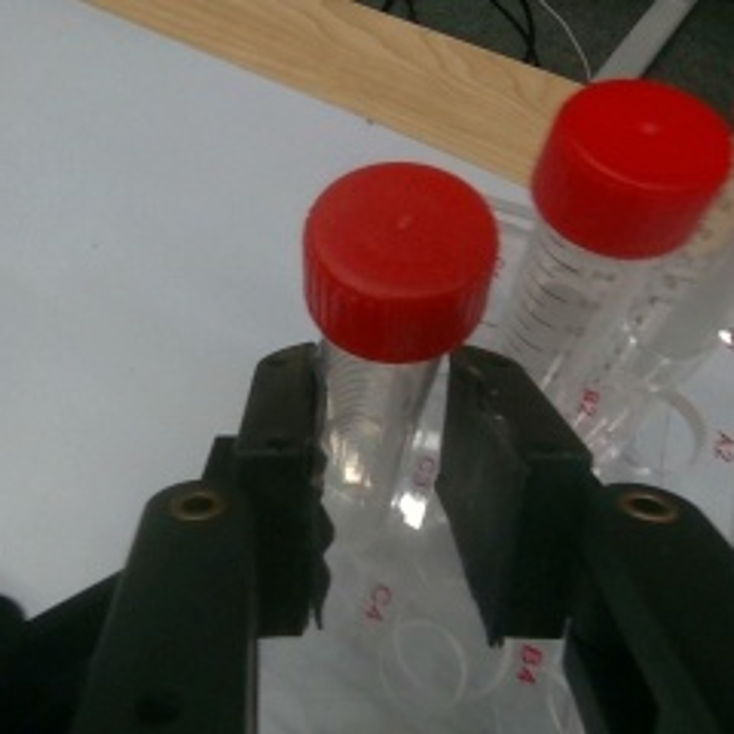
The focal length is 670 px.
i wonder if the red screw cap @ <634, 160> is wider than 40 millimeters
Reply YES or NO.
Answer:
NO
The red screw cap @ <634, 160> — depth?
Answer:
74 millimeters
